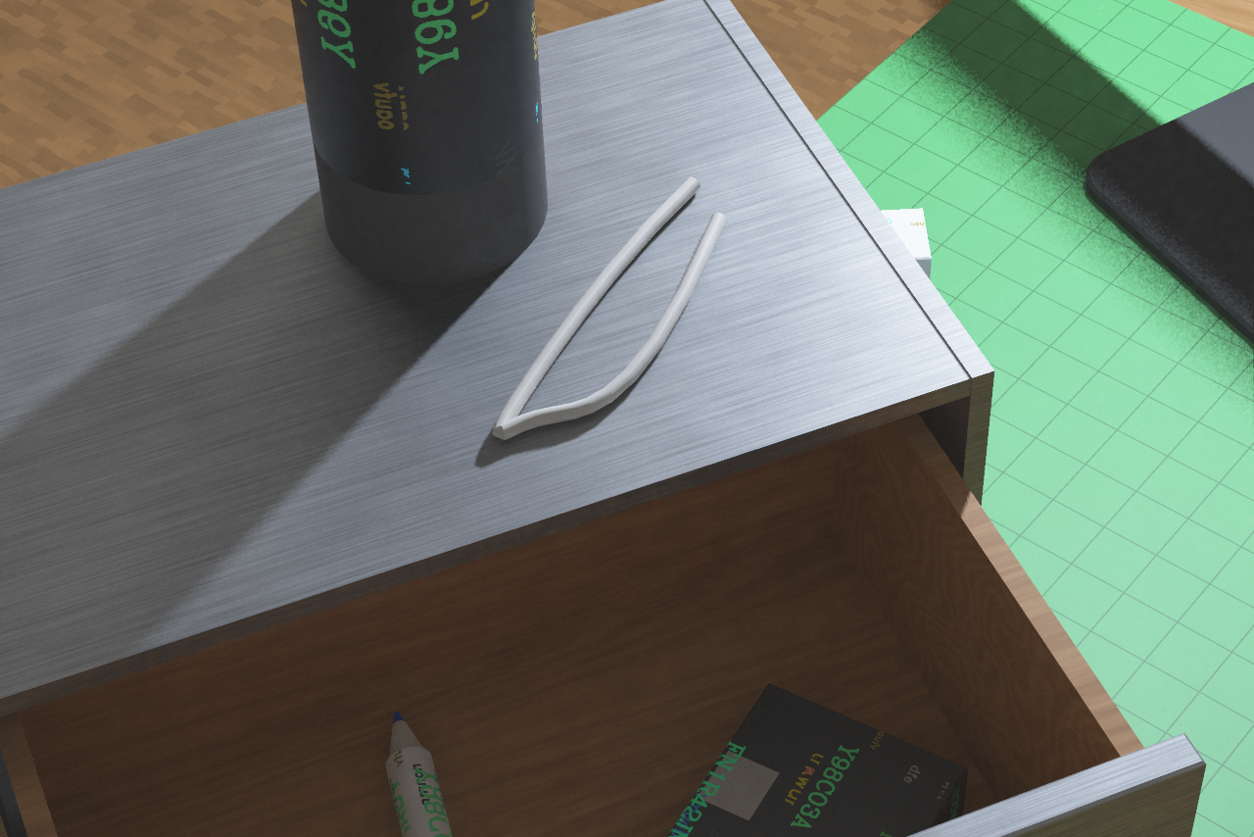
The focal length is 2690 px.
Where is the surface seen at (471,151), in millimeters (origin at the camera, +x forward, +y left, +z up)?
(852, 49, 84)

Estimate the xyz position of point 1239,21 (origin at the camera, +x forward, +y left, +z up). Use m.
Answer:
(2.040, -0.464, 0.301)

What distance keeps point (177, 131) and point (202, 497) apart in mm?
1796

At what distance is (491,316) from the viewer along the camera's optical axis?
878mm

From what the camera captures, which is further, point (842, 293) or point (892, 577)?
point (892, 577)

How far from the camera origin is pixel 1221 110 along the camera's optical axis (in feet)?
5.18

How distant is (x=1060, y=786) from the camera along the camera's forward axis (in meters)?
0.76

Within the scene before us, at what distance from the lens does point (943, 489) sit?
2.845ft

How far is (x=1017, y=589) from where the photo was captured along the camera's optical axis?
838 mm

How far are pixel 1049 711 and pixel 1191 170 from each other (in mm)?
769

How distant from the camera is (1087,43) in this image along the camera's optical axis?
1640mm

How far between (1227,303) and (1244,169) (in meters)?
0.11

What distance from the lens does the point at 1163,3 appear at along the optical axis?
166.4cm

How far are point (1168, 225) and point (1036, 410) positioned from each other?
15.7 cm

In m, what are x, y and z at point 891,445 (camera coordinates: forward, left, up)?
(0.901, -0.088, -0.009)

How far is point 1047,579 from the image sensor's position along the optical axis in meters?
1.35

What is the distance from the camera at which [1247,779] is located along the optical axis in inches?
49.90

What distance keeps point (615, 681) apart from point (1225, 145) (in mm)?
746

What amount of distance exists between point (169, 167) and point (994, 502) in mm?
589
